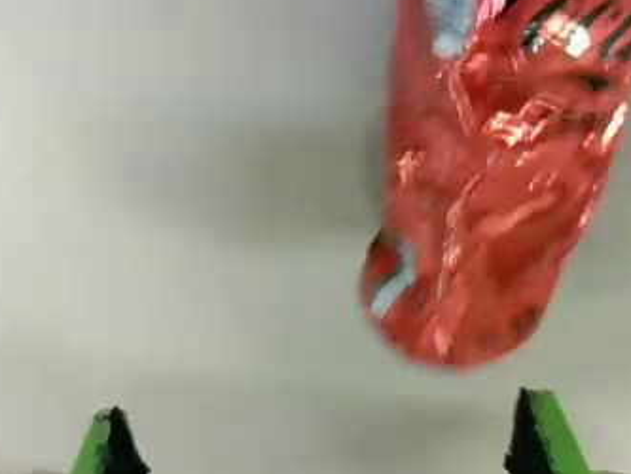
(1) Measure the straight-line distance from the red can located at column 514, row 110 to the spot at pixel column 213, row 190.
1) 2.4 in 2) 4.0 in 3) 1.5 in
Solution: 2) 4.0 in
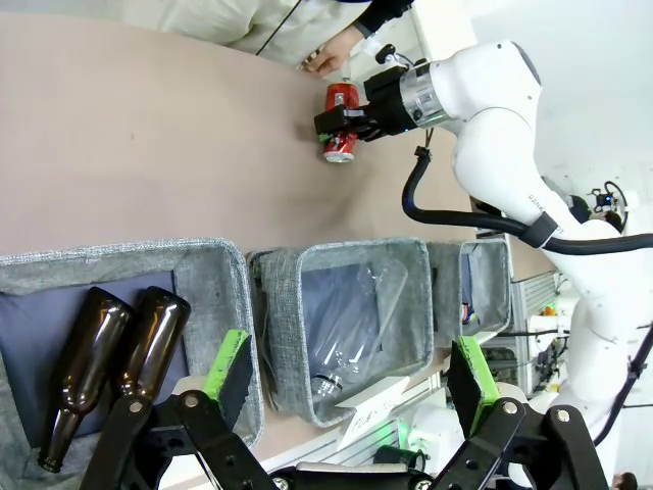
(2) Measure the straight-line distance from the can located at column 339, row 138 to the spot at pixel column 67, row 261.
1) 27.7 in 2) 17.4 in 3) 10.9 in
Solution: 2) 17.4 in
